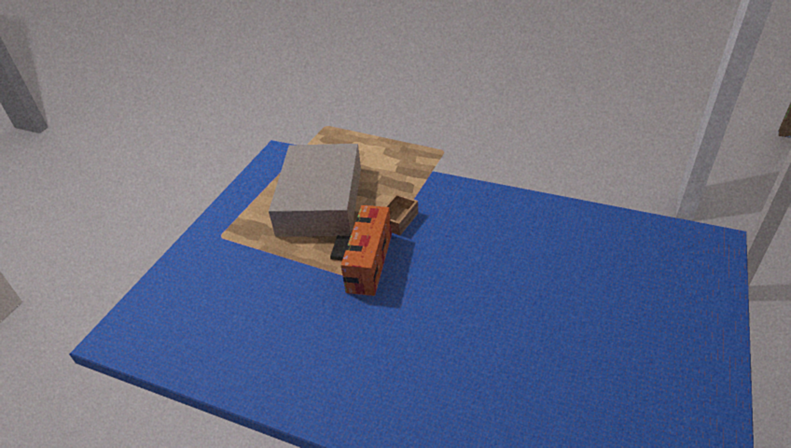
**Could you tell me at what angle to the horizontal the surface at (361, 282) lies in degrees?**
90 deg.

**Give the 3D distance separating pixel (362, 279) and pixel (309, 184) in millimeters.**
257 millimetres.

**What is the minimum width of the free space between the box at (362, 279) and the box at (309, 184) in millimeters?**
24 millimetres.

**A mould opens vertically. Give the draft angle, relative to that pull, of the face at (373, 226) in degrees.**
90 deg.

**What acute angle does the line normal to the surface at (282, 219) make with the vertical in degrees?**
90 deg.

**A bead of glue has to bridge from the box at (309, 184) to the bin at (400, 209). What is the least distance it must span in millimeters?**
49 millimetres.

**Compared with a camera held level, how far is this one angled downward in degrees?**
42 deg.

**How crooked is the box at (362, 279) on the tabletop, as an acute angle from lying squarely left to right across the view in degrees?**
80 deg.

